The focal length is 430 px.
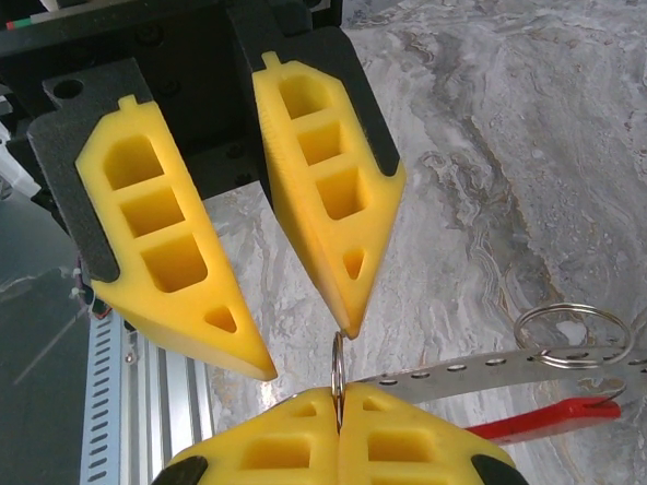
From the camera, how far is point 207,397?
375 mm

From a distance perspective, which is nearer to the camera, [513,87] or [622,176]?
[622,176]

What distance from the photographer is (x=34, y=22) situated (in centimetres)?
10.2

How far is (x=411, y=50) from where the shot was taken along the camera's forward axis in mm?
551

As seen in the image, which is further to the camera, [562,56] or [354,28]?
[354,28]

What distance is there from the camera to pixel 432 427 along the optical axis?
0.233 ft

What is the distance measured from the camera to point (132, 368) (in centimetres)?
41.7

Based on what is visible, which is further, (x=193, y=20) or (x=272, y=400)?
(x=272, y=400)

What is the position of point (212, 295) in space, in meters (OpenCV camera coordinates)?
(-0.022, 0.011, 0.087)

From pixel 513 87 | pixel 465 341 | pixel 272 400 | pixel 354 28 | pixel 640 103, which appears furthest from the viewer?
pixel 354 28

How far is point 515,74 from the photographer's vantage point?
0.468m

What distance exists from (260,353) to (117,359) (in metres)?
0.404

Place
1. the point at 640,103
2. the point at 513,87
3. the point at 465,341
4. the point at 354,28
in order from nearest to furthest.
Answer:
the point at 465,341
the point at 640,103
the point at 513,87
the point at 354,28

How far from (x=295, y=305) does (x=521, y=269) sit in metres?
0.199

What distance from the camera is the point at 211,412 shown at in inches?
14.36

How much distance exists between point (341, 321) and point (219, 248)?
3.1 cm

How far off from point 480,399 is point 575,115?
296mm

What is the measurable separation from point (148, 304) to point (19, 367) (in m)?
0.499

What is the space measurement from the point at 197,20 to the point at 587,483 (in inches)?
12.65

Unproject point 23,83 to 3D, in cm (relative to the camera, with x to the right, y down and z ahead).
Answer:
(-7.0, -3.7, 10.1)

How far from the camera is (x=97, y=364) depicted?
0.434m

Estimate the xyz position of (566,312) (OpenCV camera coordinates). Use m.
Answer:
(0.184, 0.053, 0.316)

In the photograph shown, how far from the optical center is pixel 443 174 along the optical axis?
0.424m
